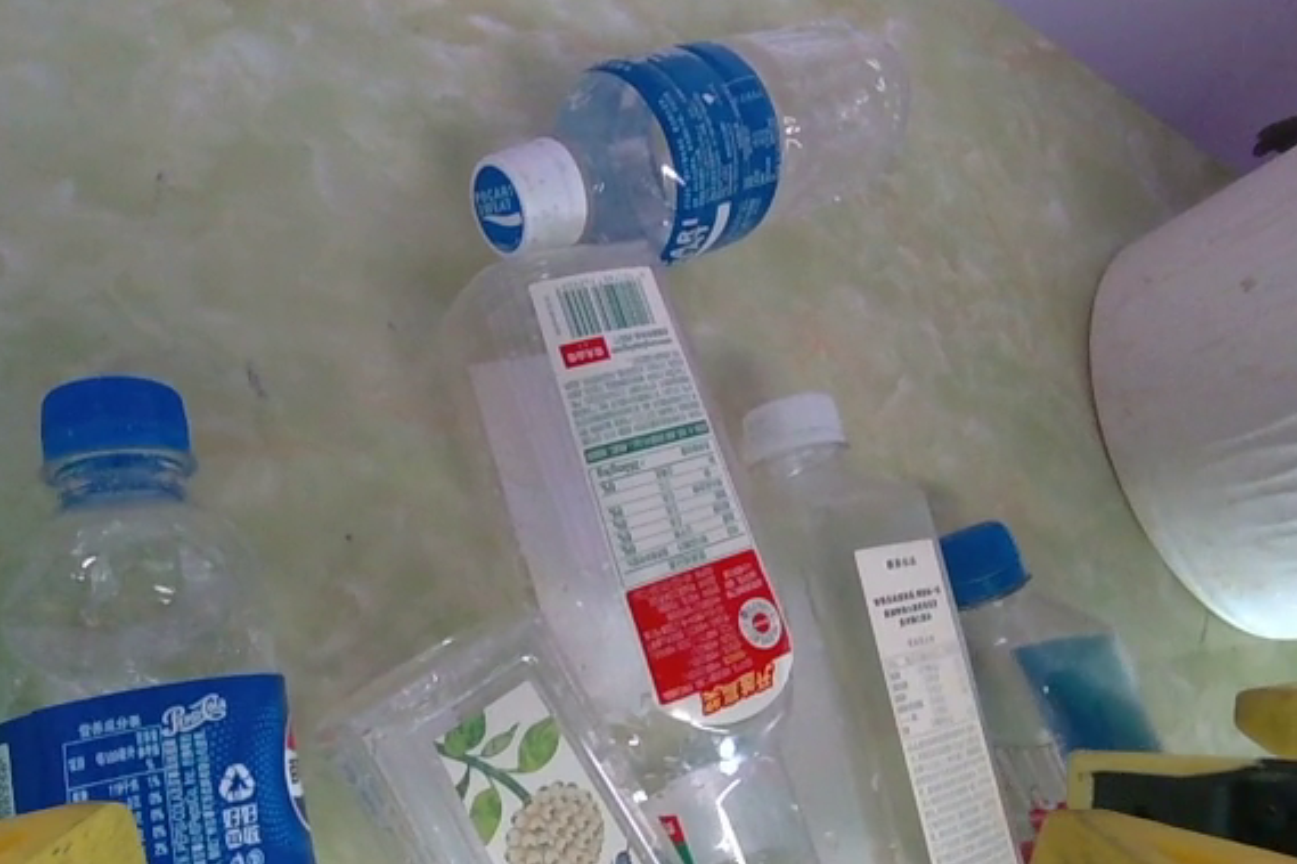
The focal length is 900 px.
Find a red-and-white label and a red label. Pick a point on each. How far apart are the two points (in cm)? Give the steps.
Red-and-white label: pixel (694, 575), depth ~ 22.5 cm
Red label: pixel (707, 621), depth ~ 22.3 cm
Gap across the image ~ 1.2 cm
Depth gap = 22.5 - 22.3 = 0.2 cm
Distance = sqrt(gap across the image**2 + depth gap**2) = sqrt(1.2**2 + 0.2**2) = 1.2 cm
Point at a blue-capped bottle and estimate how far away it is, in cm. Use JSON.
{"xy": [142, 689], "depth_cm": 16.6}
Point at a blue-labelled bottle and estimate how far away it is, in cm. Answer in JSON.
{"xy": [1054, 671], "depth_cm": 32.9}
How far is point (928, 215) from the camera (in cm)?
39.7
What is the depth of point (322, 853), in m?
0.22
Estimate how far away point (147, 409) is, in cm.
19.7
